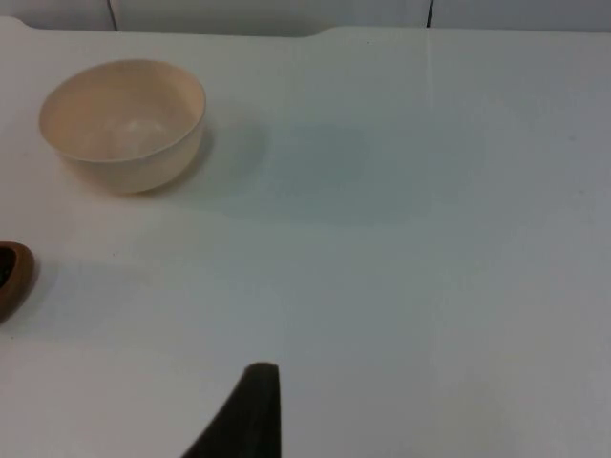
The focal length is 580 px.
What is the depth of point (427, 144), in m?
0.581
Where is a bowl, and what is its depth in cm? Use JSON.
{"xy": [125, 121], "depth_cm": 59.0}
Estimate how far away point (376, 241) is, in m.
0.500
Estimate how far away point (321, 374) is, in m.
0.420
